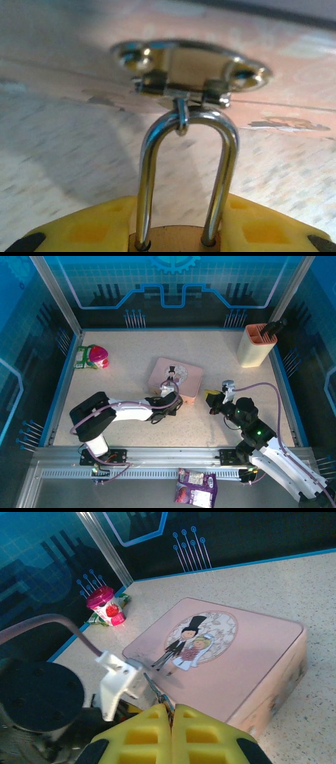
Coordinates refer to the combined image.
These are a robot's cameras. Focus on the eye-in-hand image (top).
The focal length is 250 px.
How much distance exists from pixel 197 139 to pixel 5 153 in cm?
8.1

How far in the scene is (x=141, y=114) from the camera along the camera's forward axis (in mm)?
110

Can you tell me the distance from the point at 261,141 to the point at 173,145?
0.135 feet

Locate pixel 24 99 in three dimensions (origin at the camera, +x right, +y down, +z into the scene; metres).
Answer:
(-0.062, -0.011, 0.106)

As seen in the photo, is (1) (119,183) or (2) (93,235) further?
(1) (119,183)

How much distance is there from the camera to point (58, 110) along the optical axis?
4.21 inches

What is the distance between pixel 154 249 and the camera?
7.9 centimetres

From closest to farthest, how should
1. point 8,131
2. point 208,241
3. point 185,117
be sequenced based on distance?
point 185,117, point 208,241, point 8,131

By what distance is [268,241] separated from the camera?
6.9 cm

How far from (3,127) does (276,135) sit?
0.392 feet

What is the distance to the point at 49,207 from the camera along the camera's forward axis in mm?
103

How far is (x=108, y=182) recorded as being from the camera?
0.106 metres

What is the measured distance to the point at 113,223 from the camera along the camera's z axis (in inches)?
2.75

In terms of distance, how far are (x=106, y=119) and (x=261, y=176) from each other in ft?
0.241

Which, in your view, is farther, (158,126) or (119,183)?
(119,183)

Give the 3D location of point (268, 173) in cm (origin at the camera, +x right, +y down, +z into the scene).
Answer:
(4.5, 2.1, 11.3)

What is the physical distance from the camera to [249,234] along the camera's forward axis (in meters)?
0.070
